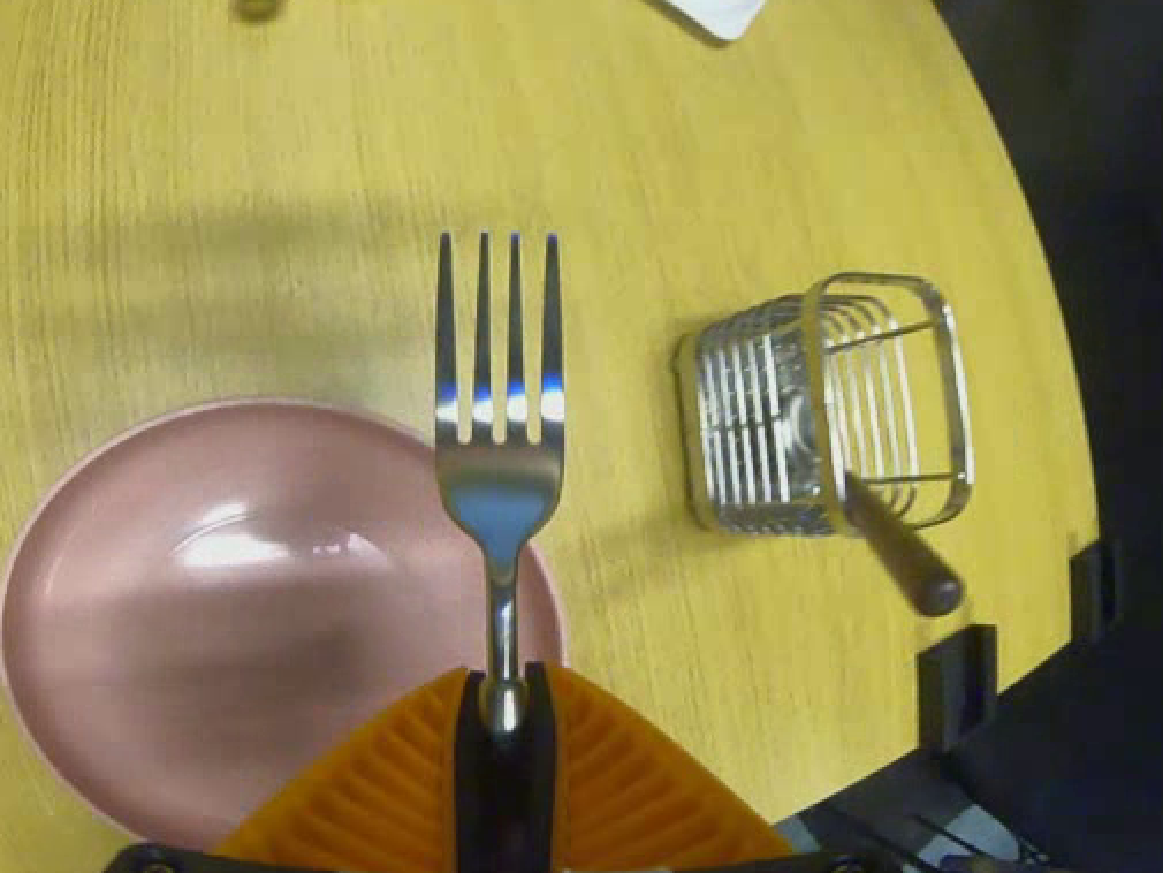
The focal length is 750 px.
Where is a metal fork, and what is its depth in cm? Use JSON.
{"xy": [491, 466], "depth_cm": 13.5}
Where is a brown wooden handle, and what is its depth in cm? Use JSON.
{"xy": [913, 558], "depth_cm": 16.7}
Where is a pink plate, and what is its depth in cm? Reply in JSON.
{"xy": [247, 577], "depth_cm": 25.2}
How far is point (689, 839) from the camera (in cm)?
7.9
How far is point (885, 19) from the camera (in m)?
0.451
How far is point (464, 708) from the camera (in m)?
0.121
